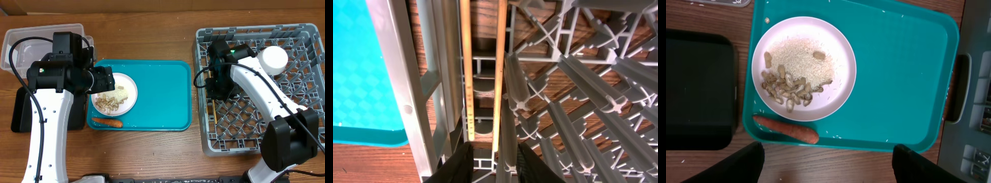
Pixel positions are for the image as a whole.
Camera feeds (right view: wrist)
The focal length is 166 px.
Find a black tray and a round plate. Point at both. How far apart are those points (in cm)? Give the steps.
Black tray: pixel (696, 87), depth: about 28.6 cm
Round plate: pixel (803, 69), depth: about 29.8 cm
Difference in the image plane: about 18.9 cm
Depth difference = 29.8 - 28.6 = 1.2 cm
Distance = sqrt(difference in the image plane^2 + depth difference^2) = sqrt(18.9^2 + 1.2^2) = 18.9 cm
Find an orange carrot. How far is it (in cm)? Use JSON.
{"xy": [785, 129], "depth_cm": 30.1}
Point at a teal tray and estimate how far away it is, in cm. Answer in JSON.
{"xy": [899, 76], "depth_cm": 35.1}
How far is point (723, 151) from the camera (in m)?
0.310
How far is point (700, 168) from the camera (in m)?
0.307
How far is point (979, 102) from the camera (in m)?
0.322
